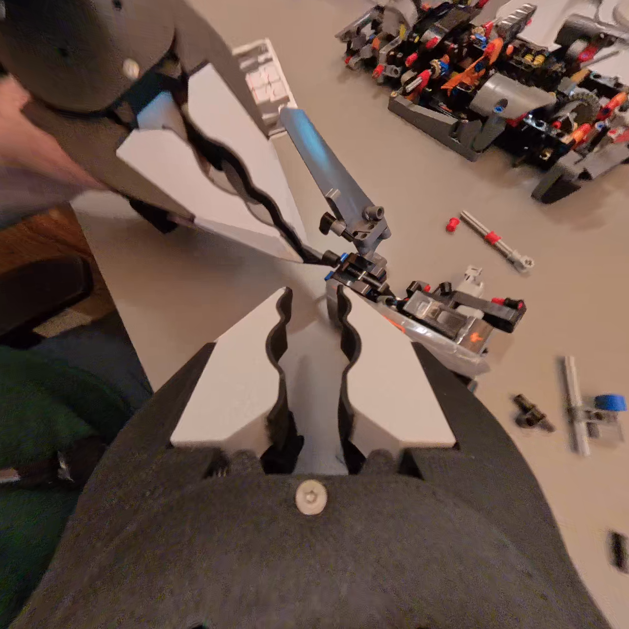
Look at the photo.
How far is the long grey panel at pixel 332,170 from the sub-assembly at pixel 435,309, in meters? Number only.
0.100

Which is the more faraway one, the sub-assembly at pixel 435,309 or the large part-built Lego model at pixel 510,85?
large part-built Lego model

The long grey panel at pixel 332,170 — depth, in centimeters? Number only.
15.1

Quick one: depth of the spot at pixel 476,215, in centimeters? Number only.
20.8

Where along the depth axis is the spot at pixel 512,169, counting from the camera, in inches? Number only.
8.5

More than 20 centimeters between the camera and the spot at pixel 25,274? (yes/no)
Yes

